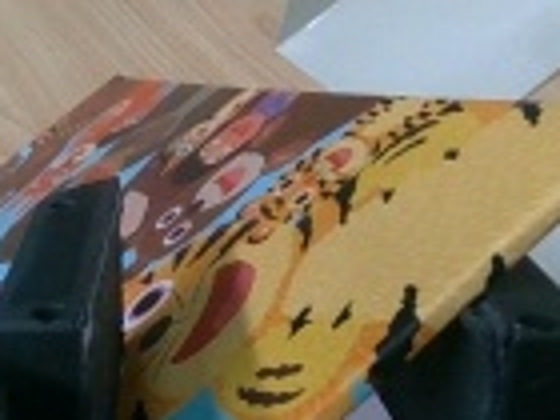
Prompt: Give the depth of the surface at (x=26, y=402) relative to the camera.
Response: 0.075 metres.

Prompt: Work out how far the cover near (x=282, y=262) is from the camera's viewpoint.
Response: About 0.113 metres.

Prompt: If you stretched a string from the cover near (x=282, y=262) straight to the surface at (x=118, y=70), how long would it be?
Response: Estimated: 0.244 metres.

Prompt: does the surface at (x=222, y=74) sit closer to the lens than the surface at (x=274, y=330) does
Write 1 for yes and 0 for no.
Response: 0

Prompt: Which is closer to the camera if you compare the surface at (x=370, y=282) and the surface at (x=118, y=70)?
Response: The surface at (x=370, y=282), it seems.

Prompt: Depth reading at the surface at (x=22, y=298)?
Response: Approximately 0.079 metres.

